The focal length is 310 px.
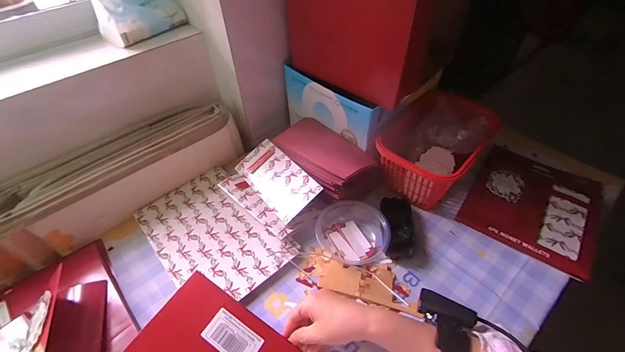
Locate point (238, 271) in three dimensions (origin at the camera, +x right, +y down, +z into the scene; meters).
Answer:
(-0.114, 0.149, 0.488)

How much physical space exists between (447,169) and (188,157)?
0.494 meters

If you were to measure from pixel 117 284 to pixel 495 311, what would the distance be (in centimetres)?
57.0

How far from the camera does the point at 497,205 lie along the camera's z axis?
55.4cm

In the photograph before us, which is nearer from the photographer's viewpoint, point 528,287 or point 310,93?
point 528,287

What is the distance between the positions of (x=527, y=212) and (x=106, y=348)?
2.222 feet

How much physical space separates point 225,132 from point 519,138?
62.0 centimetres

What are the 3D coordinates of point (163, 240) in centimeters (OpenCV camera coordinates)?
(-25.1, 10.8, 52.9)

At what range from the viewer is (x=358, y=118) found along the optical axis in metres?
0.542

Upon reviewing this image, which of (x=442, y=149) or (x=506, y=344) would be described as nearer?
(x=506, y=344)

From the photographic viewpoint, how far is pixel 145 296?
478 millimetres

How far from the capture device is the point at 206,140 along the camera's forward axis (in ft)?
2.040

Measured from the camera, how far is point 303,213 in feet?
1.776

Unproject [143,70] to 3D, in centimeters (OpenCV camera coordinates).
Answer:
(-41.2, -25.8, 76.7)

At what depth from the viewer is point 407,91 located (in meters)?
0.479

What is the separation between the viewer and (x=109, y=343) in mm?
416

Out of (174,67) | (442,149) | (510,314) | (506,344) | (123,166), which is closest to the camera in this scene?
(506,344)

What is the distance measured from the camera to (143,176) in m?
0.582

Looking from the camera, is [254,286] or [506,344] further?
[254,286]

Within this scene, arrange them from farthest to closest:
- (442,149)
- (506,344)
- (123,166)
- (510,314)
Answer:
(442,149) → (123,166) → (510,314) → (506,344)

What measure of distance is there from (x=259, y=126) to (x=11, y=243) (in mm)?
448

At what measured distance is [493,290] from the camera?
0.467 metres

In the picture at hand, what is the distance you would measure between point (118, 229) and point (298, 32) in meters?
0.498
